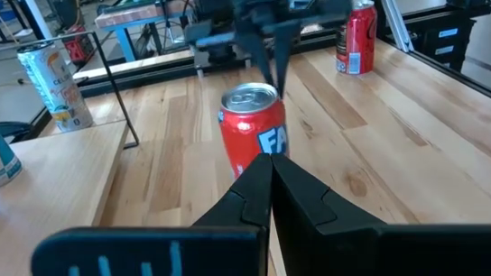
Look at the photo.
Length of the red aluminium cola can seen at x=356, y=32? Give it in cm. Spell it out. Twelve centimetres.
the red aluminium cola can seen at x=356, y=32 how wide
Give it in cm. Spell it out. Six centimetres.
